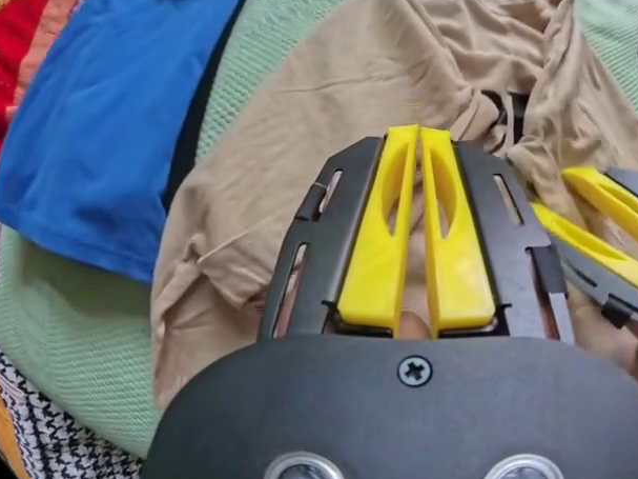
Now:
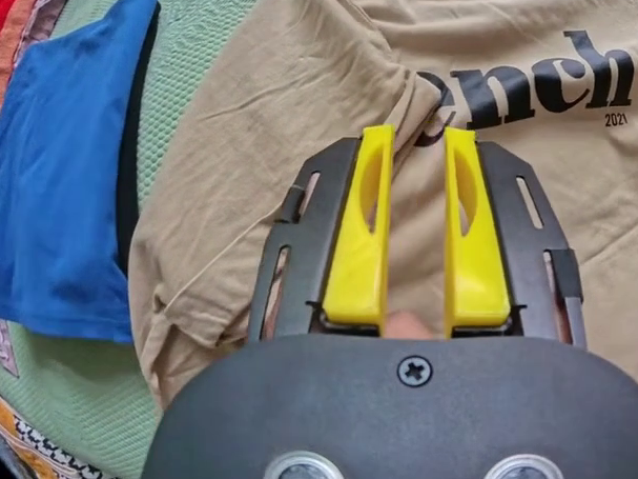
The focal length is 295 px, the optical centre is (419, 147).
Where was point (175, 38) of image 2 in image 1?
[264, 13]
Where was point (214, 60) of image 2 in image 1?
[299, 42]
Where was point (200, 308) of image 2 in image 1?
[240, 263]
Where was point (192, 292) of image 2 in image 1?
[239, 245]
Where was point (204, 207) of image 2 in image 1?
[266, 169]
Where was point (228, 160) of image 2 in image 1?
[299, 132]
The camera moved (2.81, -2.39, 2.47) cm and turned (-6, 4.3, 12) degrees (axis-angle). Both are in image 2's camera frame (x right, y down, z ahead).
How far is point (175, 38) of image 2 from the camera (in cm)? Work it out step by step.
Same point in image 1: (264, 13)
Lens distortion: too large to triangulate
Depth by eye ≈ 24.7 cm
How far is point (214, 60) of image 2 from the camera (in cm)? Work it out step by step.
Same point in image 1: (299, 42)
Lens distortion: too large to triangulate
Depth by eye ≈ 23.7 cm
